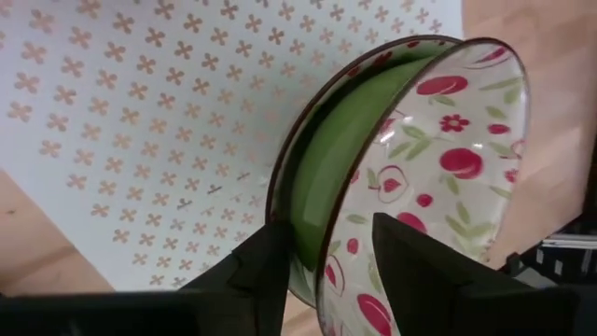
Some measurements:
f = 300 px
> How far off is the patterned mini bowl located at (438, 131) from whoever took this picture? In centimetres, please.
14.1 cm
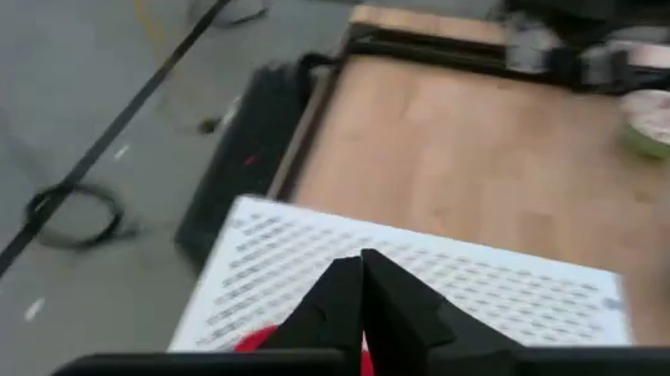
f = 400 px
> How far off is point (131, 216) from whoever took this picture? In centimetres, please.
153.7 cm
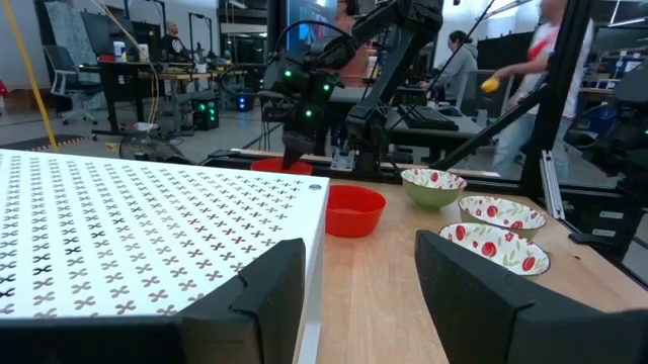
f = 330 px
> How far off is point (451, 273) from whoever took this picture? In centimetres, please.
8.0 cm
